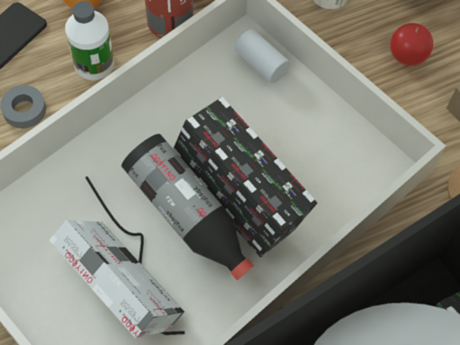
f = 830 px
| camera range to the box at column 244, row 175 (cm) | 104 |
| closest to lens, the spot at pixel column 310, row 53 or the bottle at column 186, row 203 | bottle at column 186, row 203 |
| d(the box at column 244, row 175, the spot at pixel column 274, row 342) (cm) | 22 |
| the spot at pixel column 274, row 342 range from camera (cm) | 94 |
| distance camera to the spot at pixel column 180, row 118 (cm) | 124 |
| the spot at pixel column 324, row 167 range from camera (cm) | 120 |
